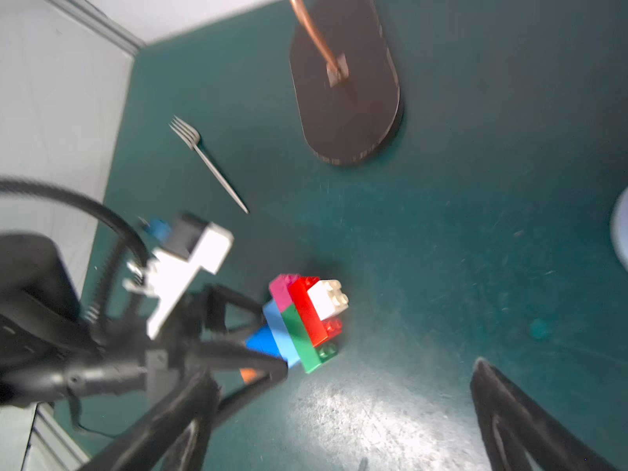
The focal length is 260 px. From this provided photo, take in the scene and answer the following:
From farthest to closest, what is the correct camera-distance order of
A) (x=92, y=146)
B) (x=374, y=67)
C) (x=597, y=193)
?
(x=92, y=146) > (x=374, y=67) > (x=597, y=193)

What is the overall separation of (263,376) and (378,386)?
0.375 ft

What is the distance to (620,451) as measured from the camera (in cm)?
16.8

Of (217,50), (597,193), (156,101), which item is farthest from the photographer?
(156,101)

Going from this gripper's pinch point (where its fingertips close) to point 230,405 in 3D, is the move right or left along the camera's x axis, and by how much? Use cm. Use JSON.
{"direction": "left", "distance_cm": 7.1}

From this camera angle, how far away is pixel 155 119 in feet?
1.81

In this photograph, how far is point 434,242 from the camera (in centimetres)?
25.1

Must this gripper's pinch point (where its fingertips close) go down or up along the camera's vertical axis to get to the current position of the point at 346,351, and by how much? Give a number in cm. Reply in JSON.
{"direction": "down", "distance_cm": 6.5}

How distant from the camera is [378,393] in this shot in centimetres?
25.6

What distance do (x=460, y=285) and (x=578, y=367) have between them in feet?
0.32

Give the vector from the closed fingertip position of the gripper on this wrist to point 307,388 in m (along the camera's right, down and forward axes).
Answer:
(-0.015, 0.108, 0.200)

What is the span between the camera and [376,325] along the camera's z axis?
267 millimetres

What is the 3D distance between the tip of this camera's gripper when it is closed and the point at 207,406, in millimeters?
47

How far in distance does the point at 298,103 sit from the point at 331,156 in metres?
0.09

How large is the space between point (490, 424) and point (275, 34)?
49.7 centimetres

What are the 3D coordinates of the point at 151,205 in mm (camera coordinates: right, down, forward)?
(-293, -51, 508)

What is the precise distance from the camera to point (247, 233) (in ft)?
1.24

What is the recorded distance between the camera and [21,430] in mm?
589

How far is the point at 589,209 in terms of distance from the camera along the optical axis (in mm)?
195

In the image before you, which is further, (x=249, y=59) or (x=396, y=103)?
(x=249, y=59)

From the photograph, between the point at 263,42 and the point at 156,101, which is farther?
the point at 156,101

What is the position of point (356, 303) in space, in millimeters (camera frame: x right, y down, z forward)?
(48, 68, 281)

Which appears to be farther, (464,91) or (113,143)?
(113,143)

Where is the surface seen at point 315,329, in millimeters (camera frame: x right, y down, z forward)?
(3, 85, 258)

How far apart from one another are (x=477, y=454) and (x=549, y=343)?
0.339 ft

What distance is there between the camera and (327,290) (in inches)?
10.18

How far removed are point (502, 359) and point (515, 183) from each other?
0.14 m
